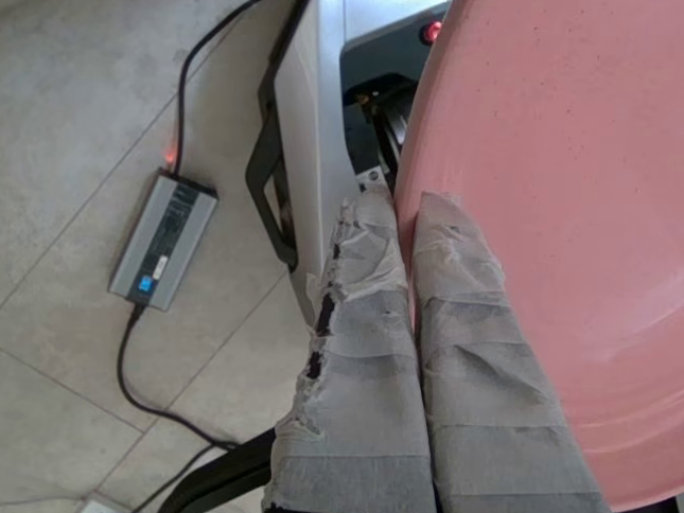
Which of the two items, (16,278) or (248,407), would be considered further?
(248,407)

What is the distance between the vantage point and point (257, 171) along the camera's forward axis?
95.0cm

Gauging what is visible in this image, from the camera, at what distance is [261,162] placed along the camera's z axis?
93.9 cm

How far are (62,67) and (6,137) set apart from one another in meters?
0.134

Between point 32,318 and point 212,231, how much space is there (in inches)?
12.76

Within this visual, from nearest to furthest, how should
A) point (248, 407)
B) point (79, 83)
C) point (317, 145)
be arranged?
point (317, 145), point (79, 83), point (248, 407)

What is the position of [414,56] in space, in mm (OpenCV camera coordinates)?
(98, -272, 934)

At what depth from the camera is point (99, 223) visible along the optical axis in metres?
1.096

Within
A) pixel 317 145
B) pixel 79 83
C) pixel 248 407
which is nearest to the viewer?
pixel 317 145

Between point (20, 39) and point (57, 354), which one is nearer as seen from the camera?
point (20, 39)

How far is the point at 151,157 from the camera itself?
3.549 feet

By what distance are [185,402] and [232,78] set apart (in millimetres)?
577

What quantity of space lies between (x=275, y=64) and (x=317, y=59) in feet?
0.389

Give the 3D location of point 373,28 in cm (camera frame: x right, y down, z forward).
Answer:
(4.1, -29.6, 89.0)

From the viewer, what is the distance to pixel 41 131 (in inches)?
40.62

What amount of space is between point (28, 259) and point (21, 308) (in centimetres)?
8.6

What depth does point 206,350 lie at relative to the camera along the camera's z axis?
121.5 cm

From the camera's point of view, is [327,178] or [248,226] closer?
[327,178]

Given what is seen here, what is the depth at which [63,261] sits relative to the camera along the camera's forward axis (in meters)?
1.103

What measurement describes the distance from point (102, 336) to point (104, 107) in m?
0.383

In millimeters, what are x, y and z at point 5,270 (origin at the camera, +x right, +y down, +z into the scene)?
(-531, 22, 1087)

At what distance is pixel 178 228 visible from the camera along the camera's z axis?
107.9cm

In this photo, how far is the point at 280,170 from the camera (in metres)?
0.942
